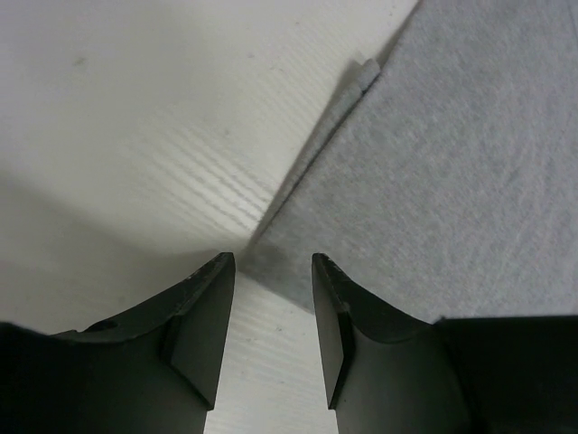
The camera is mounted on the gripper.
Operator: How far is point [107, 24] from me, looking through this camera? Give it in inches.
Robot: around 4.9 in
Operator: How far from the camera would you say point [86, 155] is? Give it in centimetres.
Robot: around 12.5 cm
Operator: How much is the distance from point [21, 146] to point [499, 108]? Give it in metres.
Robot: around 0.284 m
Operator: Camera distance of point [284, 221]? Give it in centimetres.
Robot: around 16.9 cm
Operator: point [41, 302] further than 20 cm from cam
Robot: no
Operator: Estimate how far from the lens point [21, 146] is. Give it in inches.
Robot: around 4.5 in
